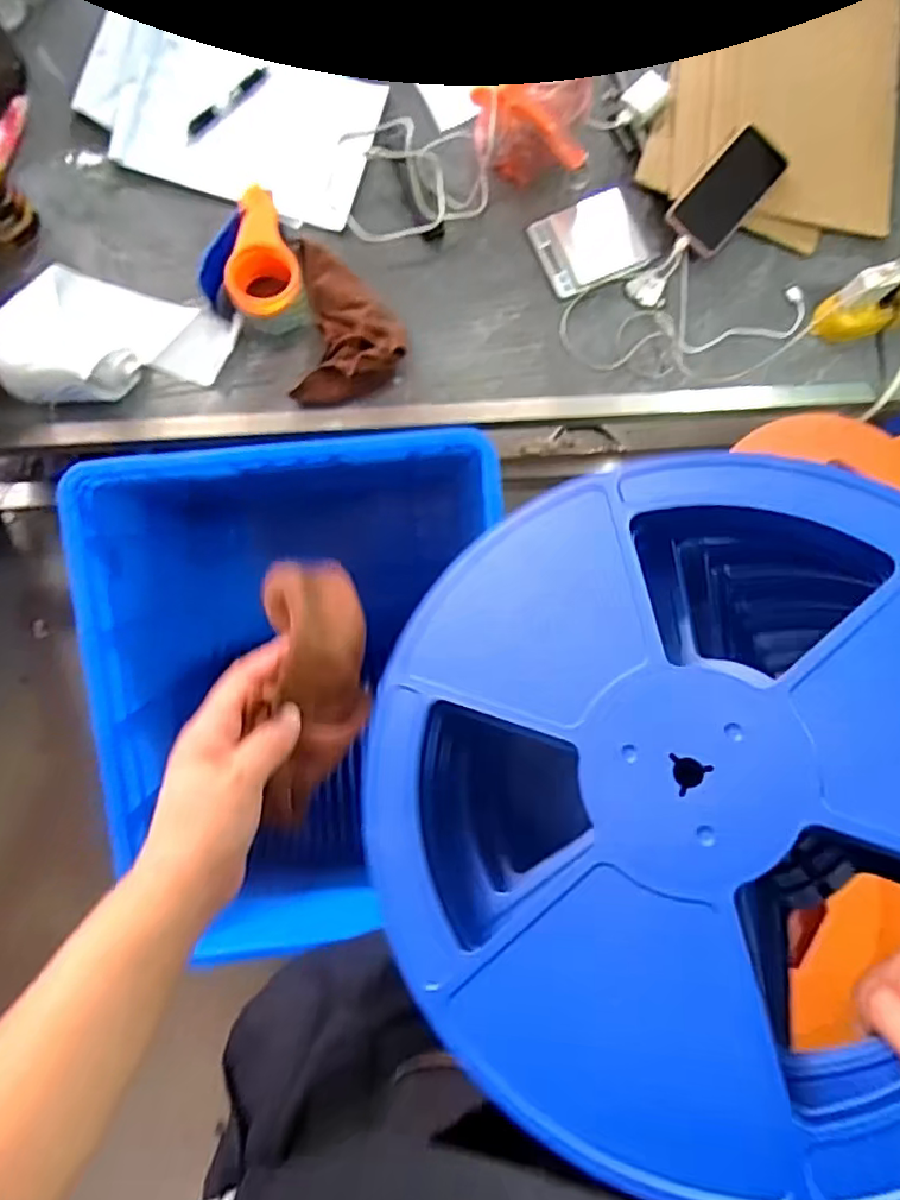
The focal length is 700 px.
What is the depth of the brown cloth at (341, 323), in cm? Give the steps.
Edges: (309, 239), (309, 407)
Real span across the line of sight ~ 20.2 cm
Span in the image = 407 - 239 = 168 px
Distance = focal length * real span / span in the image = 700 * 20.2 / 168 = 84.2 cm
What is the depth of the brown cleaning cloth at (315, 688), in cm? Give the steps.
Edges: (326, 561), (293, 826)
Real span across the line of sight ~ 16.2 cm
Span in the image = sqrt((326 - 293)**2 + (826 - 561)**2) = 267 px
Distance = focal length * real span / span in the image = 700 * 16.2 / 267 = 42.5 cm
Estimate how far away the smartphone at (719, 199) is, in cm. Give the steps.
Edges: (769, 141), (679, 237)
Real span across the line of sight ~ 16.4 cm
Span in the image = sqrt((769 - 679)**2 + (237 - 141)**2) = 132 px
Distance = focal length * real span / span in the image = 700 * 16.4 / 132 = 87.0 cm
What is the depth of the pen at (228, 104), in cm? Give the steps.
Edges: (187, 136), (269, 69)
Real span across the line of sight ~ 13.1 cm
Span in the image = sqrt((269 - 187)**2 + (136 - 69)**2) = 106 px
Distance = focal length * real span / span in the image = 700 * 13.1 / 106 = 86.5 cm
